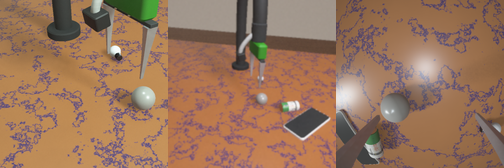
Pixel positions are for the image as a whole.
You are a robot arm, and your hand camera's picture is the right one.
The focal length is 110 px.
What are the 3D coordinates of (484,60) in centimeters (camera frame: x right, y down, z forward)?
(10.0, -3.7, 14.5)

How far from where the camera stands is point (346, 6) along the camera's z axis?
0.479 feet

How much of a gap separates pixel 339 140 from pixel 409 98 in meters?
0.250

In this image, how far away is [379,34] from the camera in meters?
0.153

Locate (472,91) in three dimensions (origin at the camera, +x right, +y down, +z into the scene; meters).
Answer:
(0.081, 0.012, 0.157)

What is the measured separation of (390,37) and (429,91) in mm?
102

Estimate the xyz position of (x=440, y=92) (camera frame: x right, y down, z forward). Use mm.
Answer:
(31, 12, 162)

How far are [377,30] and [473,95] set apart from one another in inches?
7.30

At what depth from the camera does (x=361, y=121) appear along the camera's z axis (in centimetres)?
19.0

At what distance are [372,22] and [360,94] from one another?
0.125 metres

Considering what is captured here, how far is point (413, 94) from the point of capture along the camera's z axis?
167mm

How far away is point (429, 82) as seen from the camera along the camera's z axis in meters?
0.161

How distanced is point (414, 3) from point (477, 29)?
10.6 cm

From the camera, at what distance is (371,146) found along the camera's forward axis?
16.2cm

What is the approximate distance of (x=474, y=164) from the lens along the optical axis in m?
0.191

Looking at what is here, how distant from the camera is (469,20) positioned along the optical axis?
0.135 metres

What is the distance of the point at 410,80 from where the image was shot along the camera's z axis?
16.3 cm

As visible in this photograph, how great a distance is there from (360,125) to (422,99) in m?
0.145
